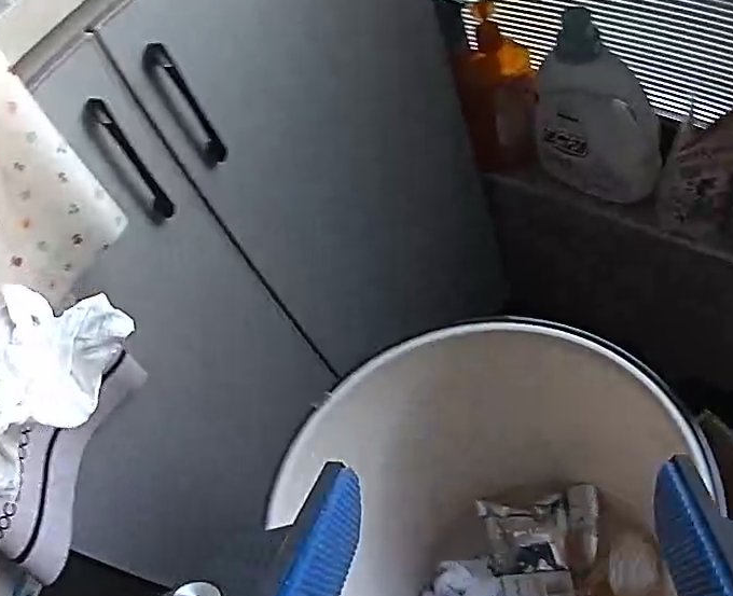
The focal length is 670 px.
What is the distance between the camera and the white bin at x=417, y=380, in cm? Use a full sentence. Looking through the camera, the white bin at x=417, y=380 is about 40.3cm away.
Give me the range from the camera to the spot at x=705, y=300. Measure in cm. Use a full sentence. Relative to the camera, the spot at x=705, y=300 sits at a depth of 76.5cm.
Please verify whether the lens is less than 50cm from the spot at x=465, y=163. no
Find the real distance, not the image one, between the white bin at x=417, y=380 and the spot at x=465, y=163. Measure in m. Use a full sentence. Measured in 3D, the distance from the white bin at x=417, y=380 to the spot at x=465, y=163 is 0.490m.
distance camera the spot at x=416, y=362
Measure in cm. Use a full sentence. In camera coordinates, the spot at x=416, y=362 has a depth of 39.1cm.
